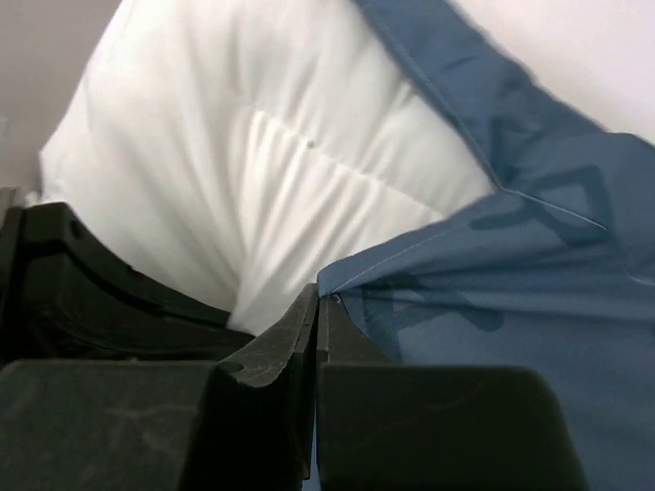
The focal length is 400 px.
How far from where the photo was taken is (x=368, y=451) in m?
0.03

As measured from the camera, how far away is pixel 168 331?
171mm

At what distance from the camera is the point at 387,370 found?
0.03 m

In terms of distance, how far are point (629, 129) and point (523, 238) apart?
0.21m

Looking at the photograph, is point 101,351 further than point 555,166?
No

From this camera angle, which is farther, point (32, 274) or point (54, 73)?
point (54, 73)

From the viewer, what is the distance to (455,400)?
3.2cm

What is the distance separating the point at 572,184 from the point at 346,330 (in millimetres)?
214

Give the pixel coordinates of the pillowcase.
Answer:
(532, 266)

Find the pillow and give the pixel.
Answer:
(256,153)

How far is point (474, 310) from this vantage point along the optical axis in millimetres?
243

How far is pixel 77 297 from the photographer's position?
0.452ft

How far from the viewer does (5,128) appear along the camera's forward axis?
51.1cm

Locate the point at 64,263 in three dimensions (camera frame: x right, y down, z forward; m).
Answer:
(-0.093, 0.007, 0.136)

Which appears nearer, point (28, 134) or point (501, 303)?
point (501, 303)

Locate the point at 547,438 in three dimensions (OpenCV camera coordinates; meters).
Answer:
(0.016, 0.015, 0.030)

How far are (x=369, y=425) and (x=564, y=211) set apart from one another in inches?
9.94

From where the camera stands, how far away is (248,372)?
6.9 cm

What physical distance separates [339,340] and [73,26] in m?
0.55
